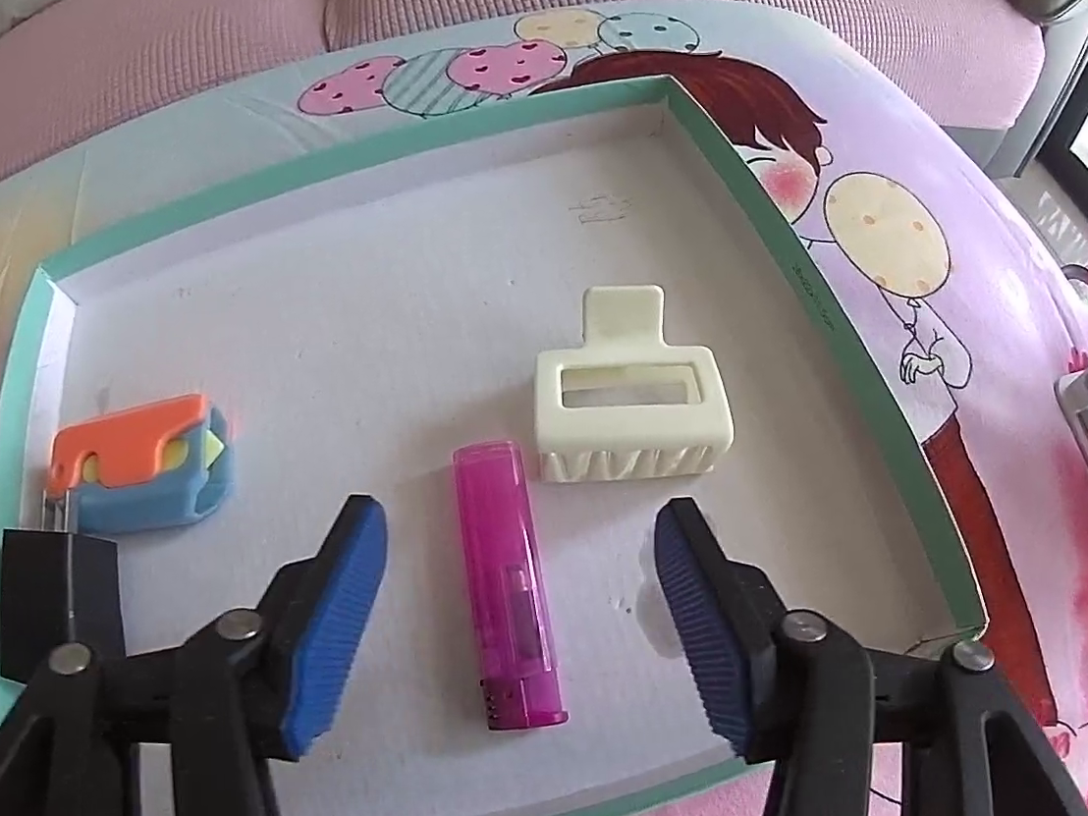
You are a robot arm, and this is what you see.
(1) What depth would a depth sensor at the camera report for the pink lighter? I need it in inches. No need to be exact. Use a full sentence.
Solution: The z-distance from the camera to the pink lighter is 6 inches.
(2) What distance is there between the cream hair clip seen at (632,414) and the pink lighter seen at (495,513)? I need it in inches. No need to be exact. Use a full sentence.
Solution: The direct distance between the cream hair clip and the pink lighter works out to 2 inches.
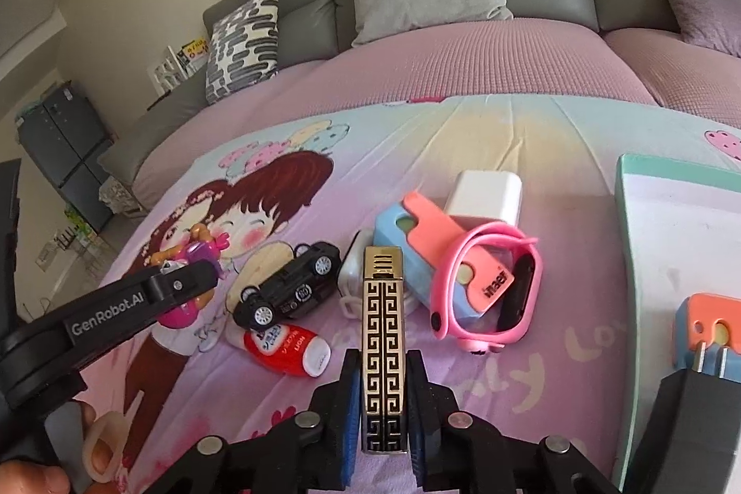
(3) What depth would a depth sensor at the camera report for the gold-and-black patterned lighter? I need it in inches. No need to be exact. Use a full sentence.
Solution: The z-distance from the camera to the gold-and-black patterned lighter is 4 inches.
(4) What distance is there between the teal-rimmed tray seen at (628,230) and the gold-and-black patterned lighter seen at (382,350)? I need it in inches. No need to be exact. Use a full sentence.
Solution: The direct distance between the teal-rimmed tray and the gold-and-black patterned lighter works out to 5 inches.
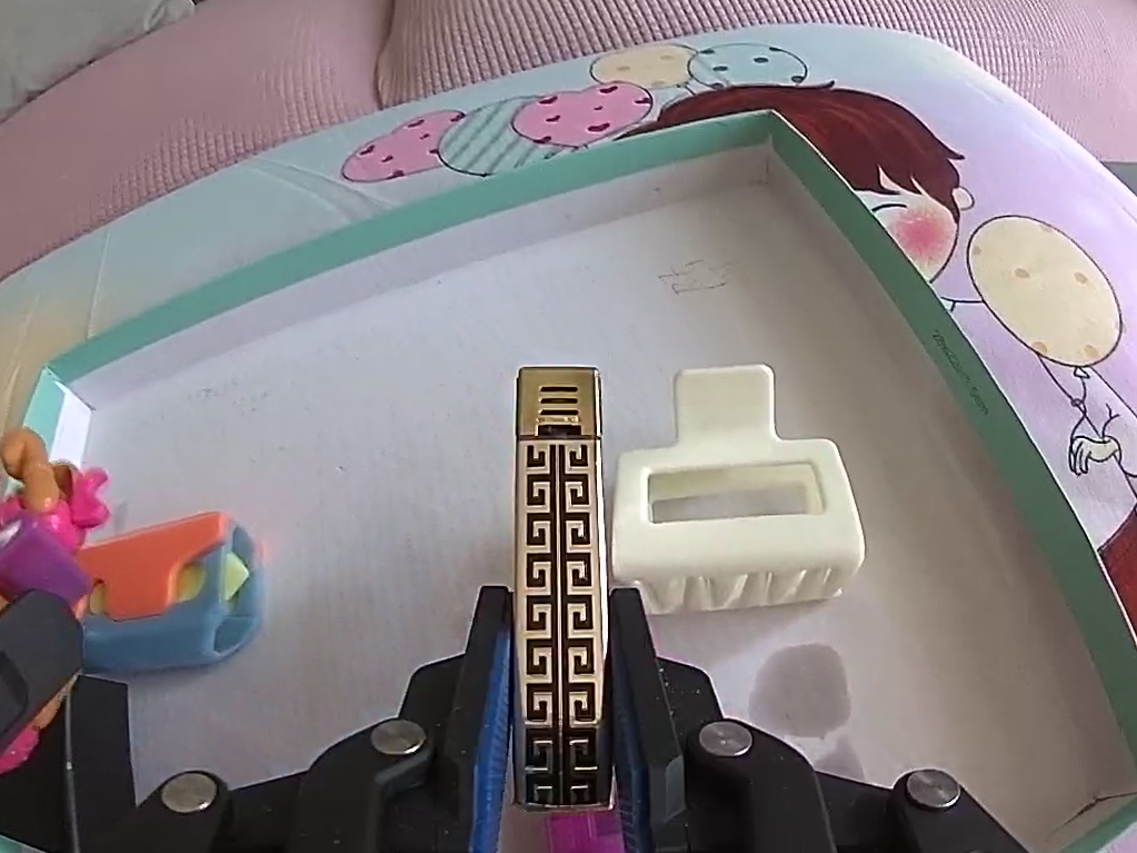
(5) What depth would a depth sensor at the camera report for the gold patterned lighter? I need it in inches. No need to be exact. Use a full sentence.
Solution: The z-distance from the camera to the gold patterned lighter is 4 inches.
